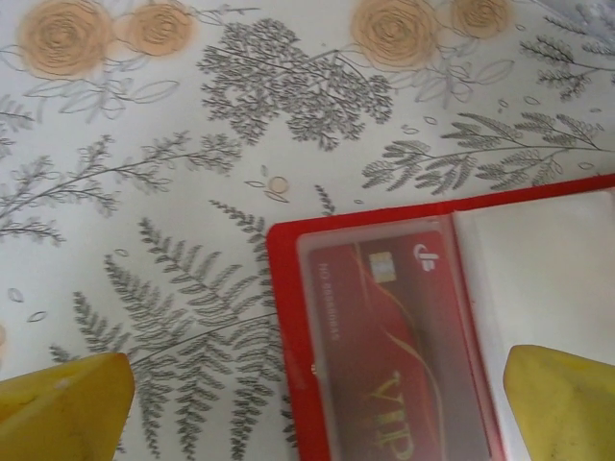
> How far is the red credit card at pixel 398,389 beyond where the jaws currently end, along the gripper axis?
2.5 cm
> Horizontal and vertical move so the jaws point at the red credit card at pixel 398,389?
2.9 cm to the right; 3.7 cm down
